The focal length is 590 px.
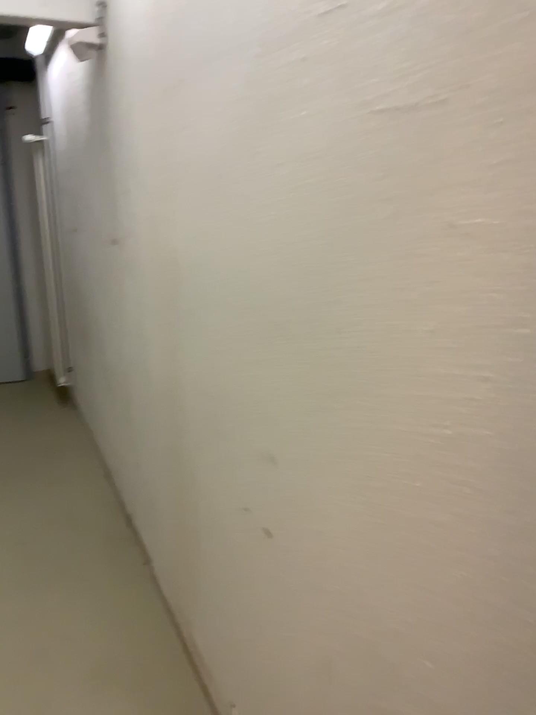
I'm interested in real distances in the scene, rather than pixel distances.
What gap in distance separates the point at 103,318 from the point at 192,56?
170cm

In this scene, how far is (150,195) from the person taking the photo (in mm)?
1802

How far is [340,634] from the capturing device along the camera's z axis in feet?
3.35

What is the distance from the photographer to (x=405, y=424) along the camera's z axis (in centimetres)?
79

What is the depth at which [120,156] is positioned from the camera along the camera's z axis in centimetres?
212

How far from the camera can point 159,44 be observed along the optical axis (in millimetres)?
1570

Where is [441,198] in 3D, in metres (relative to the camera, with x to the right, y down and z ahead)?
(0.20, -0.17, 0.68)

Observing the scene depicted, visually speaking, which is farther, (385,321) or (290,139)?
(290,139)

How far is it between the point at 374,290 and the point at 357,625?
1.80 ft

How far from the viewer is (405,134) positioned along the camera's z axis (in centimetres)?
72

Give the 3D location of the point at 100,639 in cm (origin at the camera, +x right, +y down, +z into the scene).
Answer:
(-59, 102, 209)

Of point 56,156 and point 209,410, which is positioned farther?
point 56,156

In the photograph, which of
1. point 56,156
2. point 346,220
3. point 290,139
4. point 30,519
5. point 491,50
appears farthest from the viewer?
point 56,156

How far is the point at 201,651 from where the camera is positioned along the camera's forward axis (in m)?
1.85

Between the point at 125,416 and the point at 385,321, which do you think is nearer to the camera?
the point at 385,321

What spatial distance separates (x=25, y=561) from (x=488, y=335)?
8.11 feet

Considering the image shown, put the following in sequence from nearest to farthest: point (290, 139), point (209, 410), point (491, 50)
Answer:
1. point (491, 50)
2. point (290, 139)
3. point (209, 410)

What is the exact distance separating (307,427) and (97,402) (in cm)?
250

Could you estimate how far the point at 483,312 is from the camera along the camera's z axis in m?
0.64

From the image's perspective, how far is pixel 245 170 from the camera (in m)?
1.15

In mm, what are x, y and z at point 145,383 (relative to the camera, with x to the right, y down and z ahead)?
(-438, 119, 2135)

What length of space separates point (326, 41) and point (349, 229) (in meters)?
0.28

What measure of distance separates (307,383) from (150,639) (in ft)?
4.98
